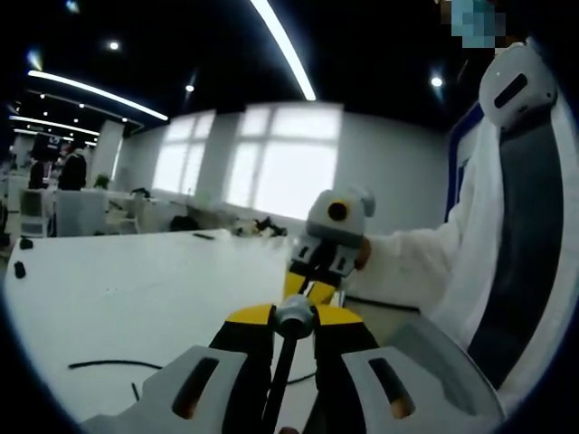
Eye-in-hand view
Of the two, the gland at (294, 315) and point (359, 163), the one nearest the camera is the gland at (294, 315).
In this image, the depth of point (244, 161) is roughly 9.0 ft.
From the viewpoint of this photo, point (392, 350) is 0.2 ft away.
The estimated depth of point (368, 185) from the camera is 7.4 ft.
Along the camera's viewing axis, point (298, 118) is 8.2 ft out.
